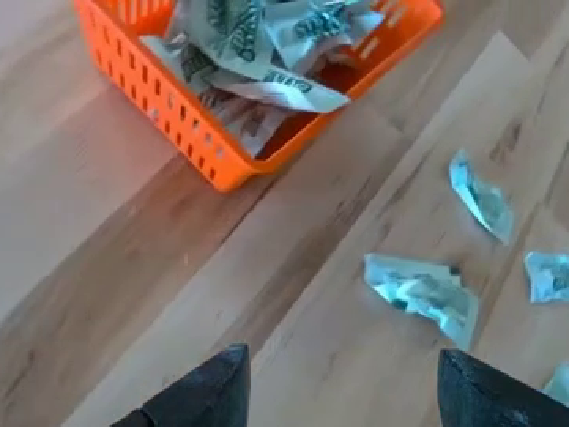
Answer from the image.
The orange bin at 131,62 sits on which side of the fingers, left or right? Left.
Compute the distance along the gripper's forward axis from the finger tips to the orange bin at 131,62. 0.127 metres.
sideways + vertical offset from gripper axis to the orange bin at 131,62 Left 0.081 metres, up 0.071 metres.
